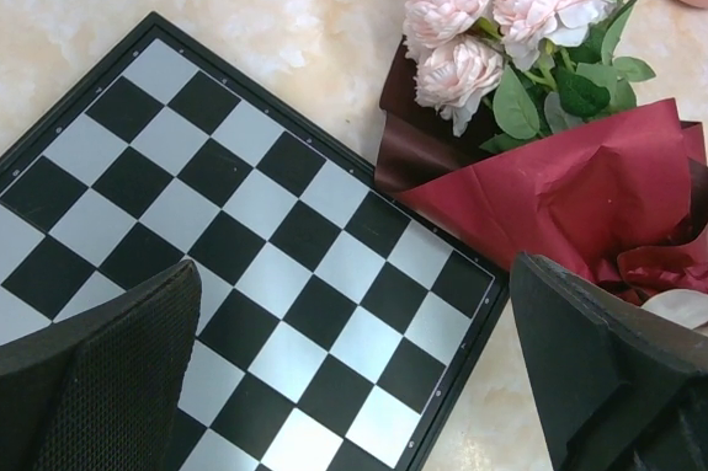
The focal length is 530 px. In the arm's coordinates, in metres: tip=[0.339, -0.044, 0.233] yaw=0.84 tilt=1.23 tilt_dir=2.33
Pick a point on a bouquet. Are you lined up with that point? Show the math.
Bouquet: pixel (562, 175)
Going straight down, the gripper lands at: (291, 336)
Offset right in the image ≈ 0.144 m
Offset up in the image ≈ 0.087 m
Image right, in the arm's axes = (cos(yaw), sin(yaw)) = (cos(0.84), sin(0.84)) = (0.667, 0.745)
Image up, in the arm's axes = (-sin(yaw), cos(yaw)) = (-0.745, 0.667)
Move = offset right * image right + offset up * image up = 0.144 * (0.667, 0.745) + 0.087 * (-0.745, 0.667) = (0.031, 0.165) m
New position = tip + move = (0.339, -0.044) + (0.031, 0.165) = (0.370, 0.121) m
Length of the move = sqrt(0.031^2 + 0.165^2) = 0.168 m
Lined up (within 0.02 m)? 0.168 >= 0.02, so no
